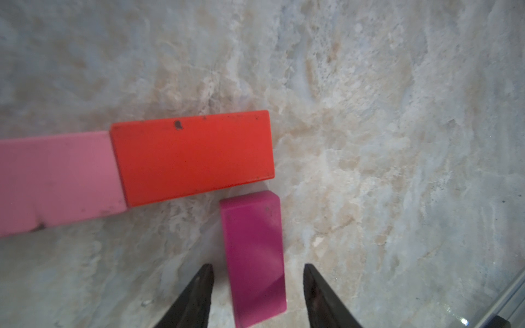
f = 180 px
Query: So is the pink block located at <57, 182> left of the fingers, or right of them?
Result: Measured against the claw, the pink block located at <57, 182> lies left.
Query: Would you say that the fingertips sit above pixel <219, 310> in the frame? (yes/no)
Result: Yes.
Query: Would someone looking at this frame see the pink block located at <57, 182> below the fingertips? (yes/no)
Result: No.
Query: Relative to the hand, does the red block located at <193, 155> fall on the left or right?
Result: The side of the gripper that the red block located at <193, 155> is on is the left.
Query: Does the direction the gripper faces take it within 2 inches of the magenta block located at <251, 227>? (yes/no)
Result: yes
